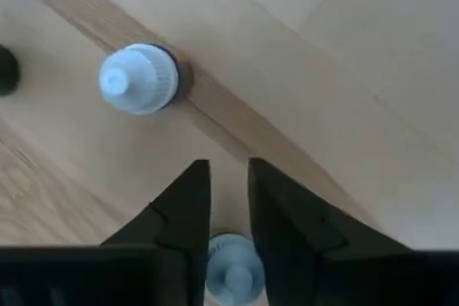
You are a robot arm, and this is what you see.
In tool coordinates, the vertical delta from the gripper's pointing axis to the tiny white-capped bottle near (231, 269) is 6 mm down.
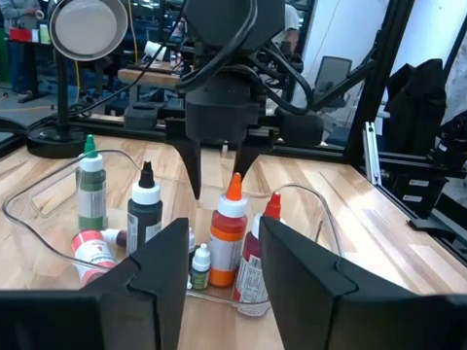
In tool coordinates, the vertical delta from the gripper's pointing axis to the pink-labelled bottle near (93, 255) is 116 mm down.
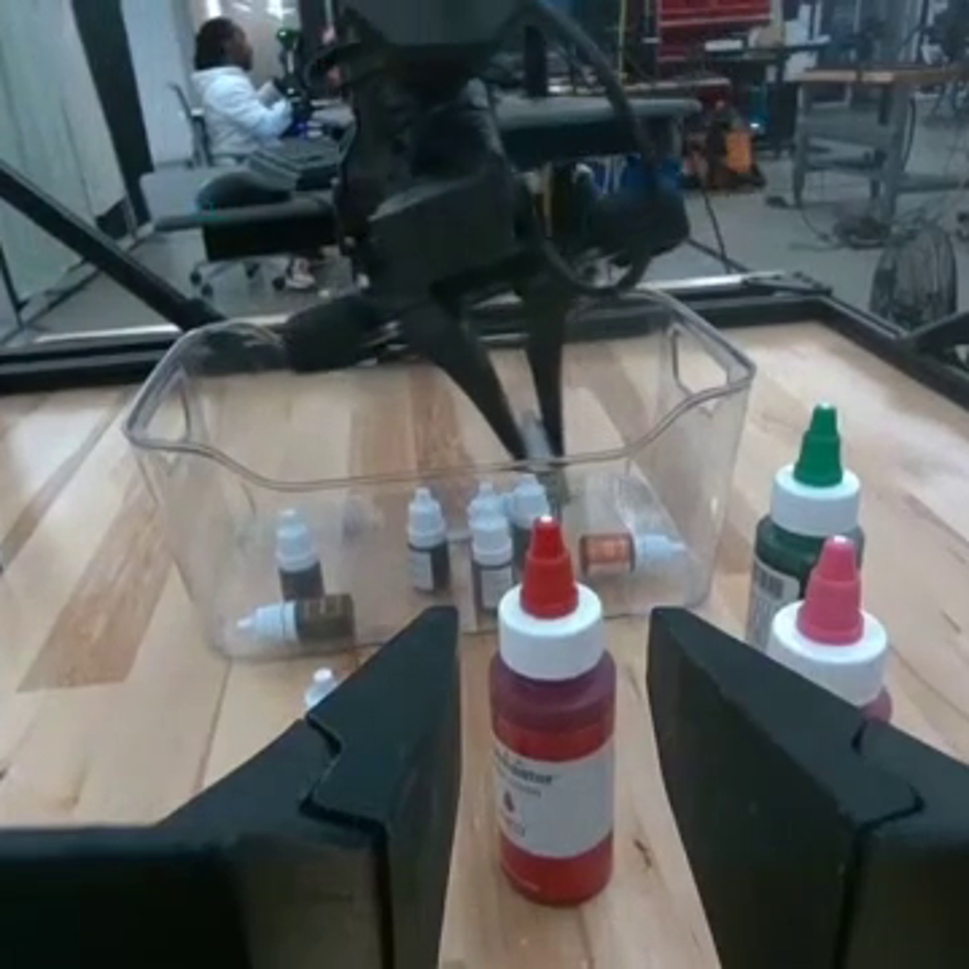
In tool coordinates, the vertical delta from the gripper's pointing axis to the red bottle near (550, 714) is 78 mm down.
